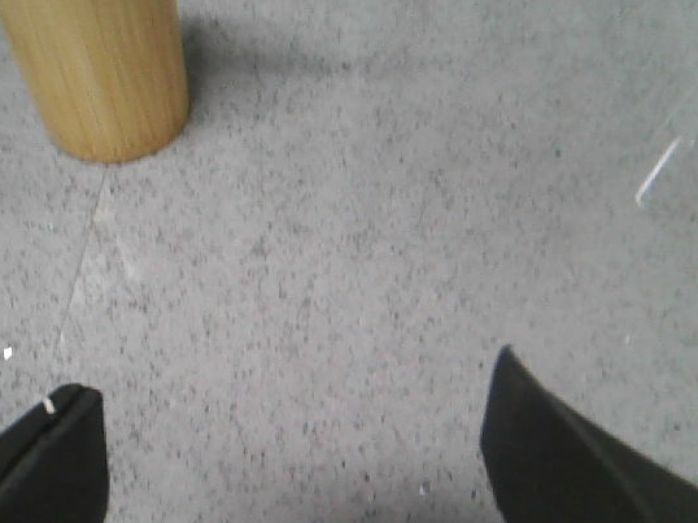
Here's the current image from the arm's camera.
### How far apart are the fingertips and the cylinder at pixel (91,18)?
~208 millimetres

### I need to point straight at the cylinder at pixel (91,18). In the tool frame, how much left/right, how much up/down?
left by 81 millimetres / up by 67 millimetres

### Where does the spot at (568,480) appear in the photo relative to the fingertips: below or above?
below

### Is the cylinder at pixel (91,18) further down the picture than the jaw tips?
no

